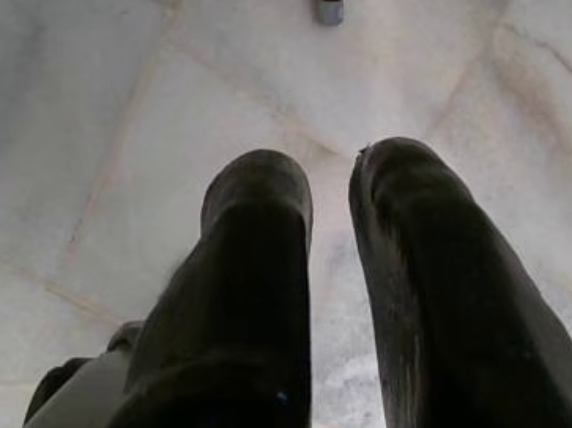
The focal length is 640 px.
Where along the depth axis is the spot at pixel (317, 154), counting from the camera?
About 64.0cm.
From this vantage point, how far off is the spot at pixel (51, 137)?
About 61.9cm.
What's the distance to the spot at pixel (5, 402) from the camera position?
About 62.4cm.
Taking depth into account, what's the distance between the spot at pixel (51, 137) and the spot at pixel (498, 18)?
About 46.2cm.
